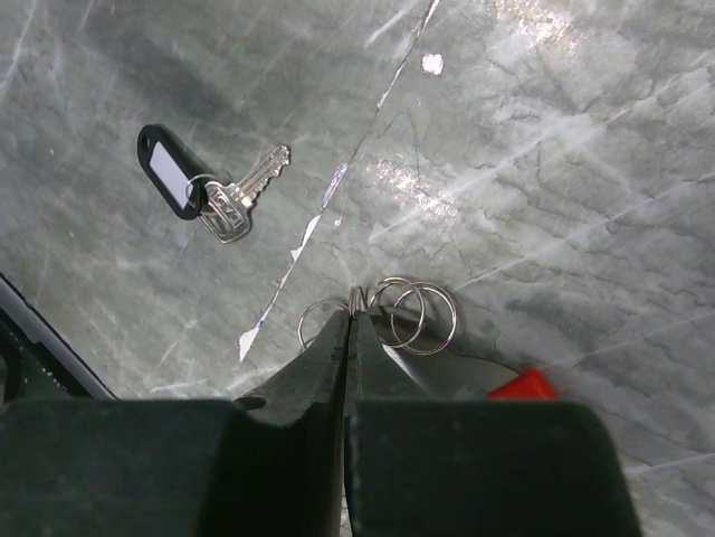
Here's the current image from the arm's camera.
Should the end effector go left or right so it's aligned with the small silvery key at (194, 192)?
left

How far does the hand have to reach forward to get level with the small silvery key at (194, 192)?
approximately 5.5 centimeters

